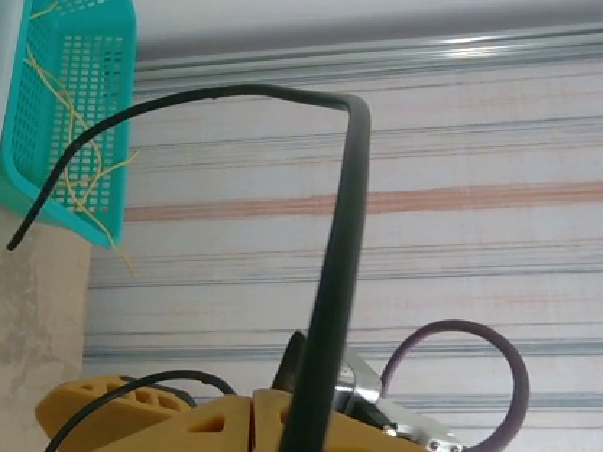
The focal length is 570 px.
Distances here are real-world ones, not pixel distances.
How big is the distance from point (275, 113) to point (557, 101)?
446 millimetres

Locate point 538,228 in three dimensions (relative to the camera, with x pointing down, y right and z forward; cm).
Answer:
(0.4, 35.0, 87.6)

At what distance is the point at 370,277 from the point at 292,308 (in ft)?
0.414

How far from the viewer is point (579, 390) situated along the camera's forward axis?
0.822 meters

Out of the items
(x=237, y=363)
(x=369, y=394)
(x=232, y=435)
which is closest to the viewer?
(x=232, y=435)

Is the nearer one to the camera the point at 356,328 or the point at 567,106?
the point at 356,328

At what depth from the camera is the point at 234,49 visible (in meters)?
1.004

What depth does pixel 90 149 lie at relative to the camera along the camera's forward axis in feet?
2.245

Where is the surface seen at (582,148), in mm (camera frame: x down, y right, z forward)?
(-120, 427, 903)

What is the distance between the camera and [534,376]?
0.828m

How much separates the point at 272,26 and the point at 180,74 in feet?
0.596

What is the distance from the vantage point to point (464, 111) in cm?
92.7

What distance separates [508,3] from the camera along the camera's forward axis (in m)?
0.951

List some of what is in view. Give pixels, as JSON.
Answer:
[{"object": "black cable", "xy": [343, 228]}]

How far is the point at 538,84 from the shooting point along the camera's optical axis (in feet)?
3.053

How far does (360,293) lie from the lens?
2.832ft

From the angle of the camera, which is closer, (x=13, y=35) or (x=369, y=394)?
(x=369, y=394)

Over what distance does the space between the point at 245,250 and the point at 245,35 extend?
392 millimetres
